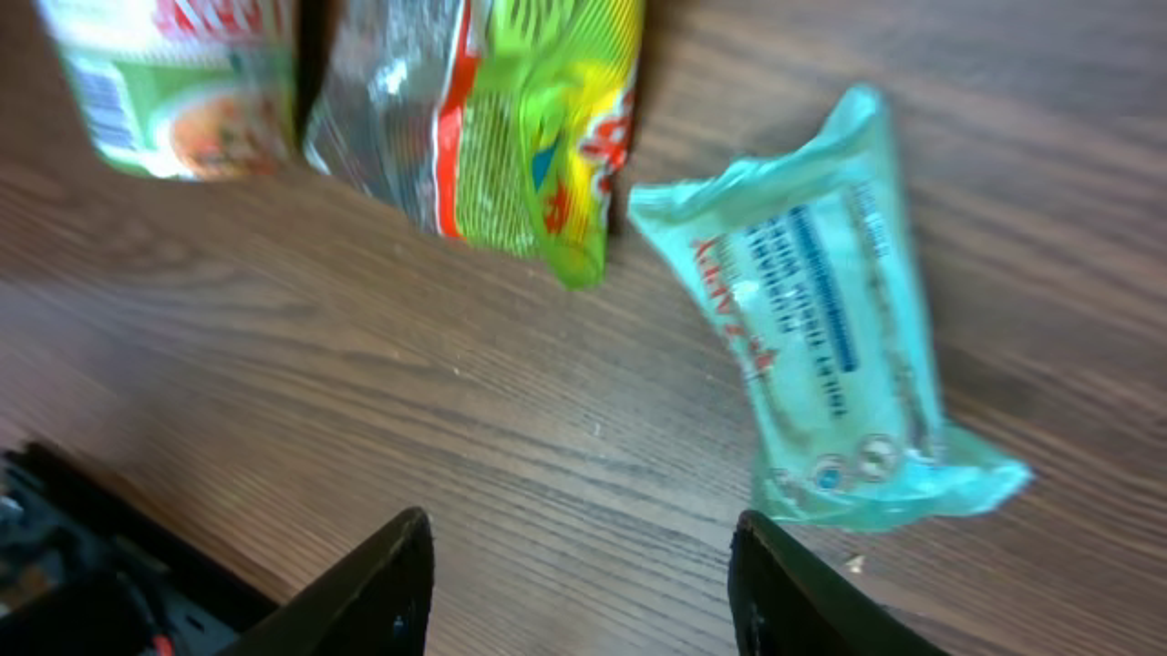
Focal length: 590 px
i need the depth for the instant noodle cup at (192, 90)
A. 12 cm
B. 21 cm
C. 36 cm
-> B. 21 cm
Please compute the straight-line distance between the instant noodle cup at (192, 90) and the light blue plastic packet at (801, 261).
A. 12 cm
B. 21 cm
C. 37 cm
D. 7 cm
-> B. 21 cm
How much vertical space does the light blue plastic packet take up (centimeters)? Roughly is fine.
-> 4 cm
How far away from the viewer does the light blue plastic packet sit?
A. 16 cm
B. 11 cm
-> A. 16 cm
